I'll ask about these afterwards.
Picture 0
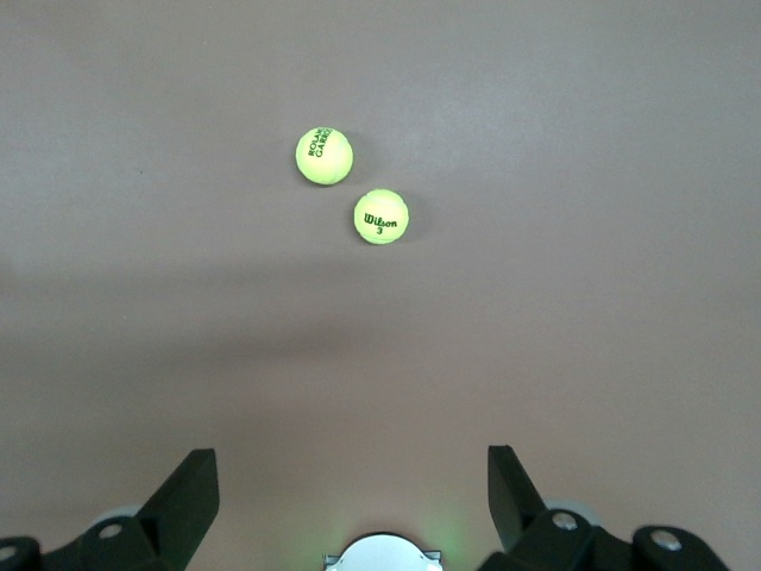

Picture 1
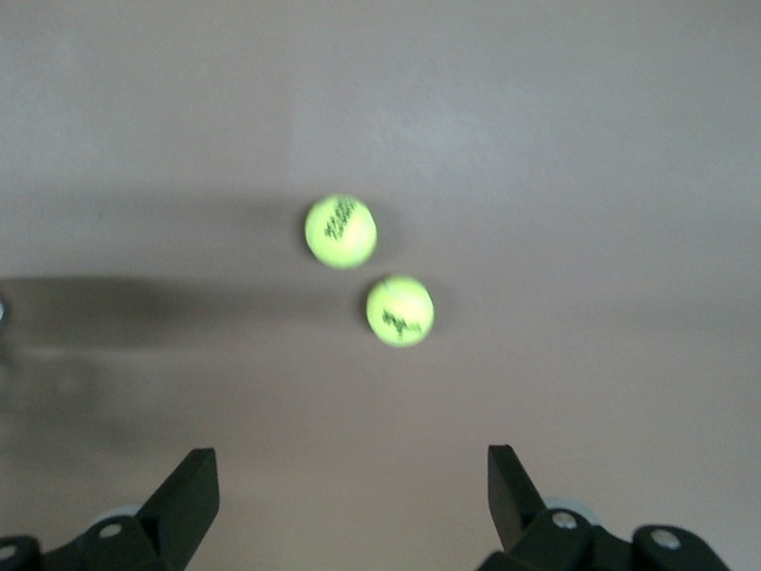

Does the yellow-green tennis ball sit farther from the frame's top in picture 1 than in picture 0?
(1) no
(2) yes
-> 2
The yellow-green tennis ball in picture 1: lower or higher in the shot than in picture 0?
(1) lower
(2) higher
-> 1
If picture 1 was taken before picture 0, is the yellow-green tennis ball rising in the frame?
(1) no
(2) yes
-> 2
